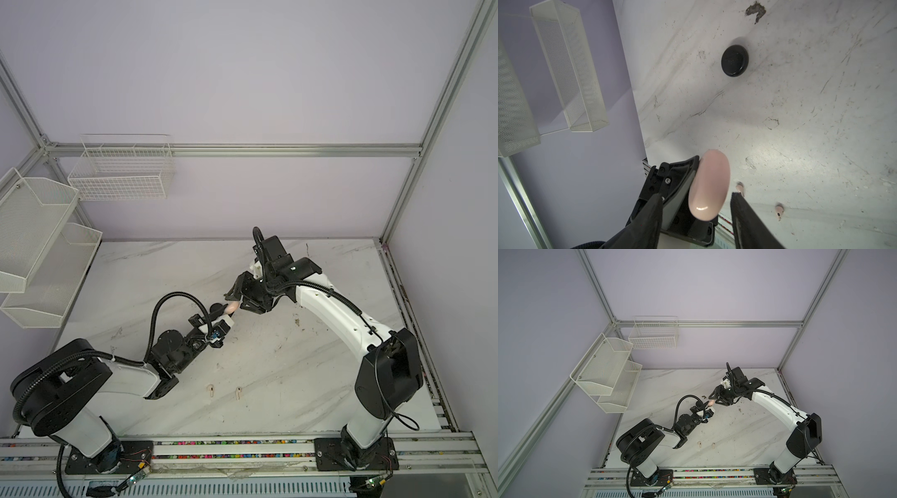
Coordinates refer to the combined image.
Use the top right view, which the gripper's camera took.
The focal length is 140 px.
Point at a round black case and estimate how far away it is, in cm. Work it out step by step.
Position in the image: (735, 60)
Edges: (721, 61), (749, 61)
Apparent span = 749 - 721 = 28 px
True span: about 4.8 cm
Depth = focal length * true span / apparent span = 140 * 4.8 / 28 = 24.0 cm
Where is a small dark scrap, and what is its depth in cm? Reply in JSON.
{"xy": [756, 10], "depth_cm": 21.6}
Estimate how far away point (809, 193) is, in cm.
22.9
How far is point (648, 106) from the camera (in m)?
0.535
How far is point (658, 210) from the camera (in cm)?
9.1
